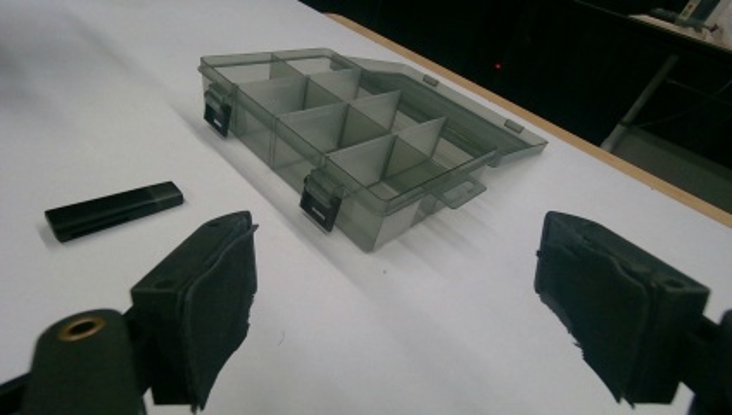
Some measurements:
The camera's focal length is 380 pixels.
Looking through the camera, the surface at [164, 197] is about 21 cm away.
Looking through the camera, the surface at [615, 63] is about 159 cm away.
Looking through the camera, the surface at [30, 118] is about 25 cm away.
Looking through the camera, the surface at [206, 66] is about 27 cm away.
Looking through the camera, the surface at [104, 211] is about 19 cm away.
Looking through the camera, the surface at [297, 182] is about 24 cm away.
